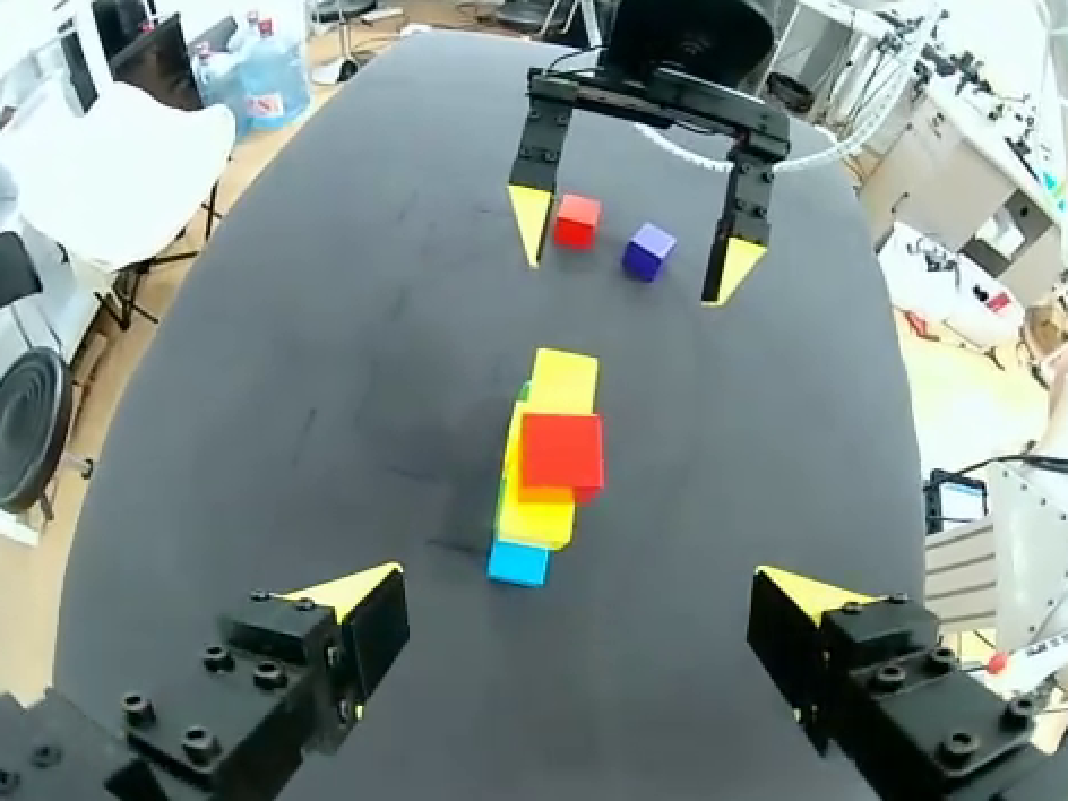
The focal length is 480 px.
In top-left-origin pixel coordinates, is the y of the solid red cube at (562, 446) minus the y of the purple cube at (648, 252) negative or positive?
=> positive
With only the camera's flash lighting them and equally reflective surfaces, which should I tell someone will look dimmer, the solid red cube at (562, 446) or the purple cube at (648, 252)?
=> the purple cube
